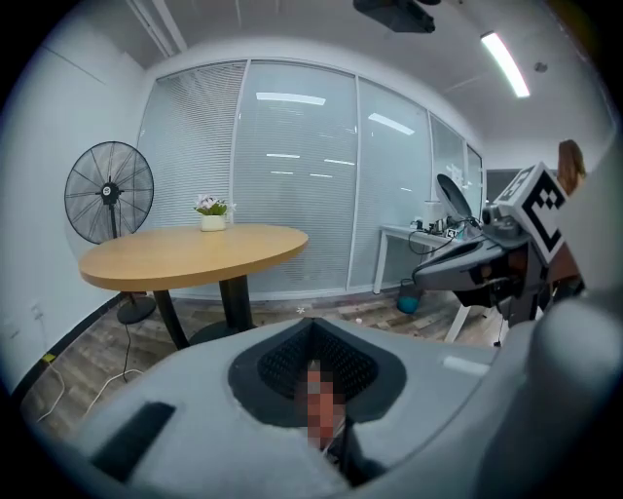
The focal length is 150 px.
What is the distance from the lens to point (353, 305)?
52.57 inches

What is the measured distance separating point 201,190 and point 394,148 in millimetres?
1895

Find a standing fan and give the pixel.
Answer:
(110, 192)

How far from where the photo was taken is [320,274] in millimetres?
1423

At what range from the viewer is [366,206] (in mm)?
1345

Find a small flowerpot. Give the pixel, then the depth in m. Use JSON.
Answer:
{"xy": [212, 217], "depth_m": 0.628}

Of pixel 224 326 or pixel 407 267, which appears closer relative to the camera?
pixel 224 326

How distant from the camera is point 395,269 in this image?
159.3cm

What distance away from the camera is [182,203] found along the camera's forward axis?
3.231ft

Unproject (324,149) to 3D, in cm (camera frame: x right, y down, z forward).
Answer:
(11.6, -84.4, 114.1)

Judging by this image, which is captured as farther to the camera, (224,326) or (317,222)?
(317,222)

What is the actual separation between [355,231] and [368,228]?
0.15 metres

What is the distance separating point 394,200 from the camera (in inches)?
54.82

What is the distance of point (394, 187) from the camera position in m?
1.36

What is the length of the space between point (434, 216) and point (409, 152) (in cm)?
80.3

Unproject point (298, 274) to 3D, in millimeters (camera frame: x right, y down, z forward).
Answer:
(-123, 267, 1373)

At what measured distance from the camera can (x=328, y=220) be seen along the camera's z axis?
1.31m

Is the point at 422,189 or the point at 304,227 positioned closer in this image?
the point at 304,227

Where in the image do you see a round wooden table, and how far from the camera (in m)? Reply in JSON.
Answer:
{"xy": [196, 254], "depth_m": 0.294}

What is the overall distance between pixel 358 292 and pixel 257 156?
65.75 inches
